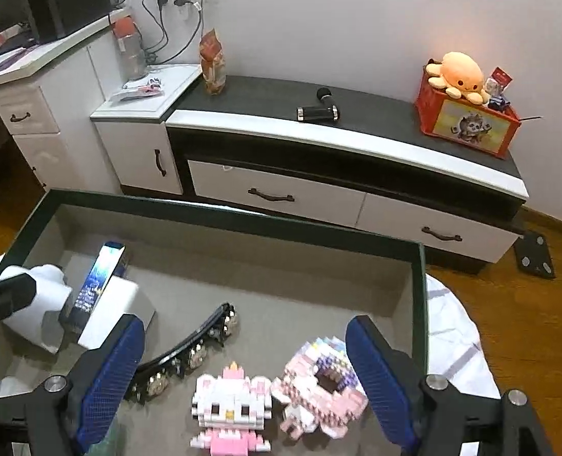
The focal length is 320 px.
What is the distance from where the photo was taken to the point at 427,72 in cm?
82.5

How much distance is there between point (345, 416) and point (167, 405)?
10.7 centimetres

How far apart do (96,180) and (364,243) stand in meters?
1.136

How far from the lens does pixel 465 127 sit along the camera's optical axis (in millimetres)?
836

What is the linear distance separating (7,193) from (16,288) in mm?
1821

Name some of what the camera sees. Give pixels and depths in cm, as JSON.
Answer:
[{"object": "black hair clip", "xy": [188, 351], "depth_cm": 17.7}, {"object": "TV cabinet", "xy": [352, 174], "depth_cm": 91.4}]

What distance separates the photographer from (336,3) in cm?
82.6

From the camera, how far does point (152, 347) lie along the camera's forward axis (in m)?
0.187

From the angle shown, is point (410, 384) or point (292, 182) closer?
point (410, 384)

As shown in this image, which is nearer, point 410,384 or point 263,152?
point 410,384

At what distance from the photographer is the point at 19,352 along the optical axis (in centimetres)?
16.7

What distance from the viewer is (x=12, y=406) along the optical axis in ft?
0.166

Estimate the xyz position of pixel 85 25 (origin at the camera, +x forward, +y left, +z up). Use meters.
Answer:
(0.770, 0.644, 0.720)

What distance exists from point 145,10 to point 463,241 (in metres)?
1.421

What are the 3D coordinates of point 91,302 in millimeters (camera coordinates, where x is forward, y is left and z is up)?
(187, 131, -52)

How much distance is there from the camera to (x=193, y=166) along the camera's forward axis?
1023 mm

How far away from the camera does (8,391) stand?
0.385ft

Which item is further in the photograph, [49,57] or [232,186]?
[232,186]
